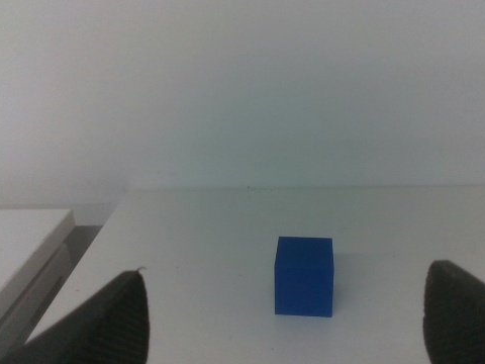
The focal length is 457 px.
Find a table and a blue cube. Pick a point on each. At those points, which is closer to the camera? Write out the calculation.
Table: pixel (453, 216), depth ~ 56.4 cm
Blue cube: pixel (303, 275), depth ~ 38.3 cm
Compare the depths: 38.3 < 56.4
Answer: blue cube
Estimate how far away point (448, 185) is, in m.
0.644
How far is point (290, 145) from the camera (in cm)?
62.1
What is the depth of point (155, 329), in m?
0.393
